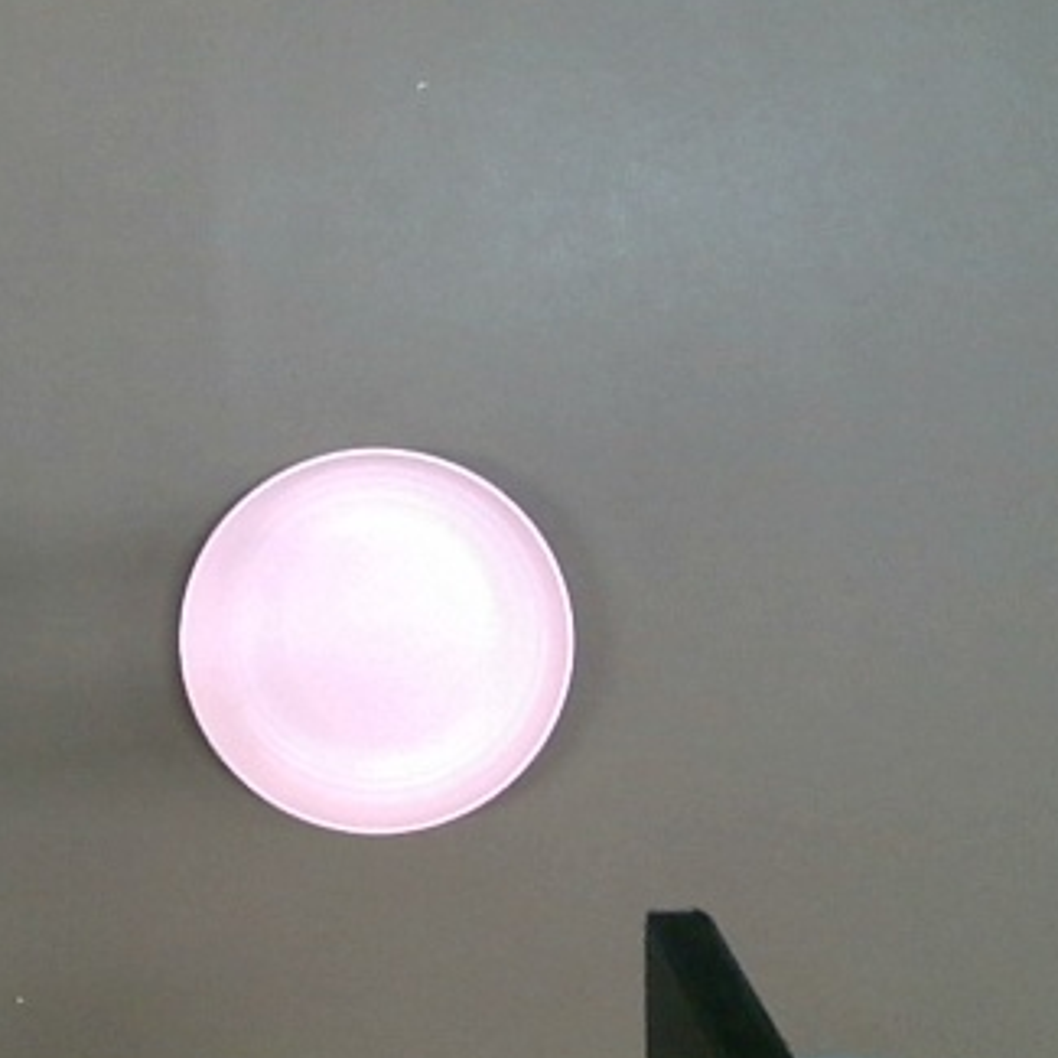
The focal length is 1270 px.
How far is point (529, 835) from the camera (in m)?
0.660
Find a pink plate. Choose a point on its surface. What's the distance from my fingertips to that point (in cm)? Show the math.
Where the fingertips would meet: pixel (276, 938), depth ≈ 16.4 cm
Pink plate: pixel (375, 629), depth ≈ 64.3 cm
Forward = object depth - fingertip depth = 64.3 - 16.4 = 47.9 cm
Right of the fingertips ≈ 1.9 cm
Down from the fingertips ≈ 1.7 cm
Total distance = √(forward² + right² + down²) = √(47.9² + 1.9² + 1.7²) = 48.0 cm
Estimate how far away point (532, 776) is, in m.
0.657
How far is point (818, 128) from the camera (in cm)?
61.9
